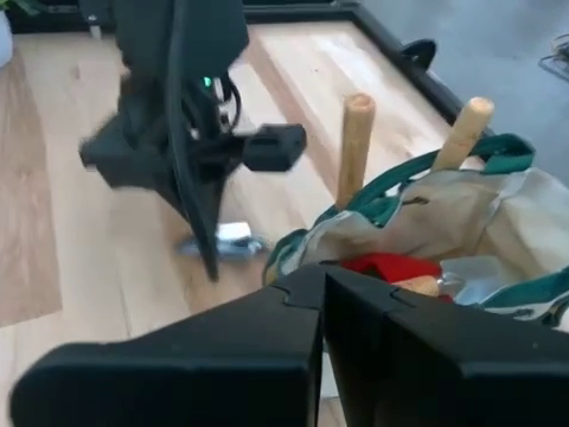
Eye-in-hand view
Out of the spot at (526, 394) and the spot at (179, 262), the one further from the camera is the spot at (179, 262).
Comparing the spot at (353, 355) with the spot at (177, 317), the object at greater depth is the spot at (177, 317).
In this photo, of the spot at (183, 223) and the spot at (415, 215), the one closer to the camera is the spot at (415, 215).
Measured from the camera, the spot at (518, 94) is 263.2 centimetres away.
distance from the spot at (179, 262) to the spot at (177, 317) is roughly 5.0 centimetres
